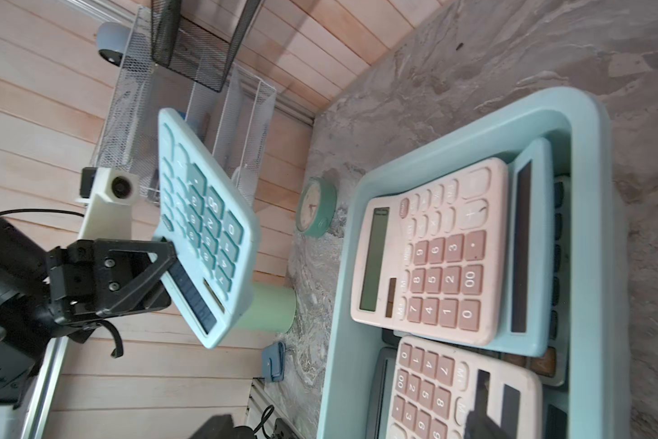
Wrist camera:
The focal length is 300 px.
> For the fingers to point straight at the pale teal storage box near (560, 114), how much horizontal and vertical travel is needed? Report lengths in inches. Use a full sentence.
Centering the claw on the pale teal storage box near (560, 114) means moving it 4.4in right and 3.1in up.
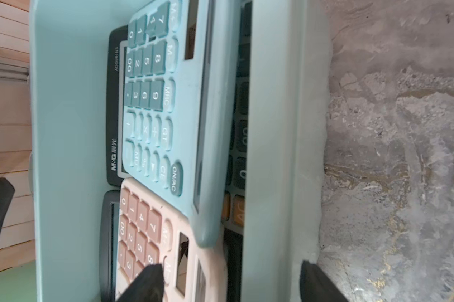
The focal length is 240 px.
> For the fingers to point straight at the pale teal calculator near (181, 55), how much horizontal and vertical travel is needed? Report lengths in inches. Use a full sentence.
Centering the claw on the pale teal calculator near (181, 55) means moving it 1.2in left and 2.6in up.
